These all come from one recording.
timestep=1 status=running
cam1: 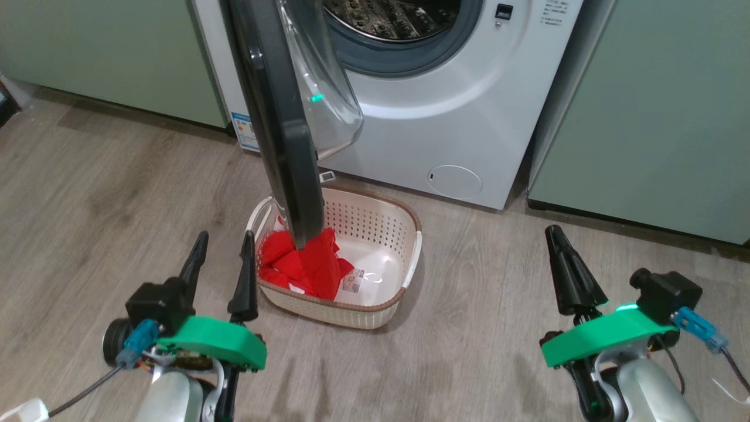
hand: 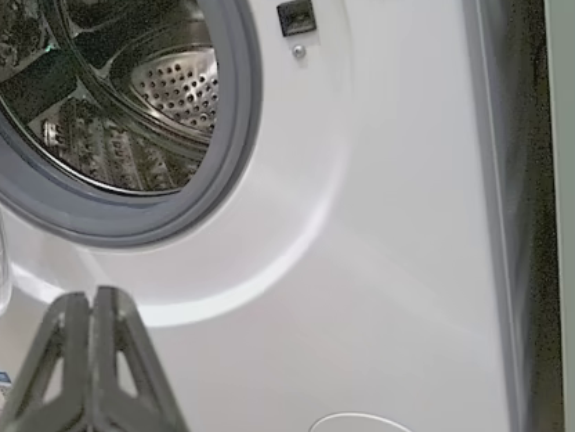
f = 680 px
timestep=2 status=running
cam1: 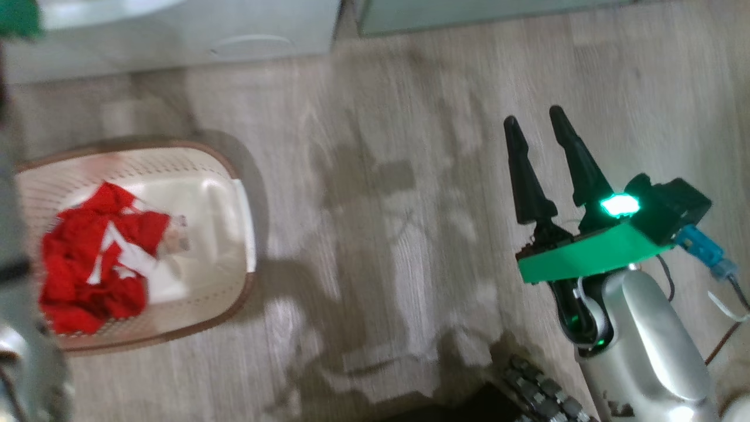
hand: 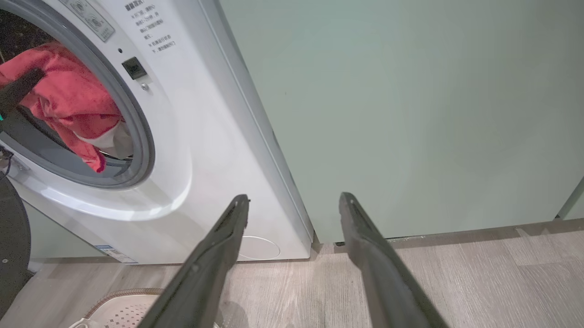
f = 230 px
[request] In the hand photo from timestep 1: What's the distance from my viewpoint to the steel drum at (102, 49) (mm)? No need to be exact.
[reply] 782mm.
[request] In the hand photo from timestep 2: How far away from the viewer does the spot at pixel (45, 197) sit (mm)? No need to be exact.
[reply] Maybe 451mm.
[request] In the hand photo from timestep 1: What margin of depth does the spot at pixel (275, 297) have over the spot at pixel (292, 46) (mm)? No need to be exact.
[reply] I'd say 104mm.
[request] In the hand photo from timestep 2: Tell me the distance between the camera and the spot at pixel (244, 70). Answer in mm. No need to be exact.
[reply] Looks like 254mm.
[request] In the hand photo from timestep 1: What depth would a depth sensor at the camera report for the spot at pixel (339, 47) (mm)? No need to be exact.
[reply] Looks like 462mm.
